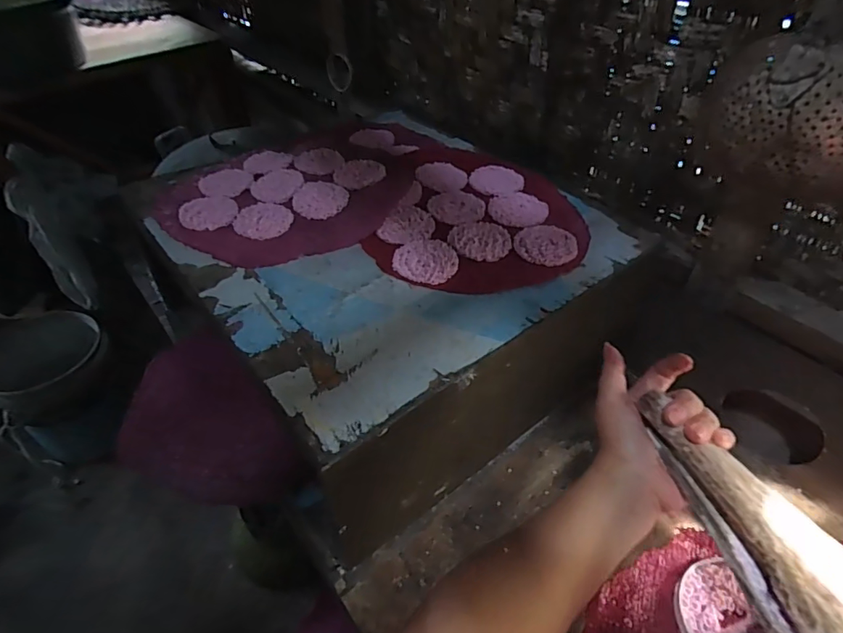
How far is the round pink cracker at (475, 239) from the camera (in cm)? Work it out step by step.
Endpoints: (447, 241), (511, 241)
True span ≈ 8.5 cm
Span in pixels = 511 − 447 = 64 px
Focal length ≈ 500 px
Depth = focal length × true span ÷ span in pixels = 500 × 8.5 ÷ 64 = 66.4 cm
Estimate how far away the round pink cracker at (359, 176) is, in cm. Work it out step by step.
Endpoints: (333, 180), (385, 168)
True span ≈ 8.2 cm
Span in pixels = √((385 − 333)² + (180 − 168)²) = 53 px
Depth = focal length × true span ÷ span in pixels = 500 × 8.2 ÷ 53 = 77.4 cm
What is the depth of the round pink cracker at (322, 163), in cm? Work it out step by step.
Endpoints: (294, 166), (343, 157)
True span ≈ 8.1 cm
Span in pixels = √((343 − 294)² + (166 − 157)²) = 50 px
Depth = focal length × true span ÷ span in pixels = 500 × 8.1 ÷ 50 = 81.0 cm
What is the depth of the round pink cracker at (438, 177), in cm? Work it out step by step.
Endpoints: (415, 177), (467, 177)
True span ≈ 8.1 cm
Span in pixels = 467 − 415 = 52 px
Depth = focal length × true span ÷ span in pixels = 500 × 8.1 ÷ 52 = 77.9 cm
